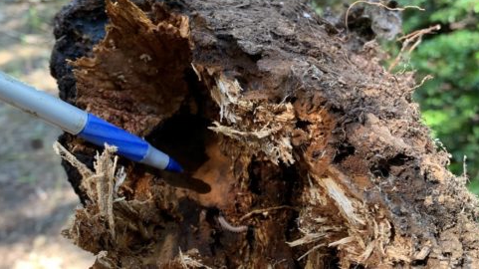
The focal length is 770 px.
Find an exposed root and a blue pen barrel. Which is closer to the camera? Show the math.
Exposed root: pixel (379, 5), depth ≈ 31.6 cm
Blue pen barrel: pixel (126, 143), depth ≈ 26.3 cm
Comparison: 26.3 < 31.6
Answer: blue pen barrel
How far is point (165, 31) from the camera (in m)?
0.265
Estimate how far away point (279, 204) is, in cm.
26.6
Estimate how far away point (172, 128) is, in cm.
29.0
